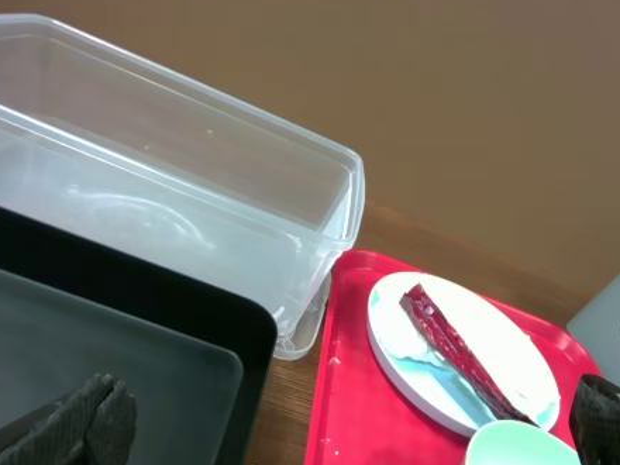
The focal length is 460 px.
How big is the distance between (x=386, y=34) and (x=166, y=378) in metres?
0.439

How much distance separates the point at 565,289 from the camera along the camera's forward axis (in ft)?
2.076

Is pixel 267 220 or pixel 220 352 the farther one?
pixel 220 352

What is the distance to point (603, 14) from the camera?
487 millimetres

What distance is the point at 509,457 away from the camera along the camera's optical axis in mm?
291

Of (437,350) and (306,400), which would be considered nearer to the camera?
(306,400)

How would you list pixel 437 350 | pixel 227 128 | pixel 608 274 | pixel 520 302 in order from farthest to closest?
pixel 608 274 > pixel 520 302 > pixel 227 128 > pixel 437 350

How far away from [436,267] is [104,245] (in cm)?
36.9

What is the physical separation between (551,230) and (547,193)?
0.058m

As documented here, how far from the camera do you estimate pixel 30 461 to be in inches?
2.78

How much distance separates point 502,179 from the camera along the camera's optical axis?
592 mm

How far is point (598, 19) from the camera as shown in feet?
1.609

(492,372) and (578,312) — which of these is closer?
(492,372)

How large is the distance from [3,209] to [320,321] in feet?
0.726

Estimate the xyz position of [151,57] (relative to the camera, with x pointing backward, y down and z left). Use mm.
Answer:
(-575, -213, 191)

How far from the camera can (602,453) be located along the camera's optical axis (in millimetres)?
78

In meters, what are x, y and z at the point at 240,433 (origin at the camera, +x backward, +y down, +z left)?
(-0.261, 0.113, 0.039)

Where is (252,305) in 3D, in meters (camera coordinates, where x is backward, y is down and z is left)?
(-0.298, 0.047, 0.036)

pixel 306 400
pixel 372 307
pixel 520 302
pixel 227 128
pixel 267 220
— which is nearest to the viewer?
pixel 267 220

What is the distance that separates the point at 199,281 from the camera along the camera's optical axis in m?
0.297

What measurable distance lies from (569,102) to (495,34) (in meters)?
0.128

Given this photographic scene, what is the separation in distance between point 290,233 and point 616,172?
515mm

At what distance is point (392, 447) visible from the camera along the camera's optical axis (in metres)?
0.297
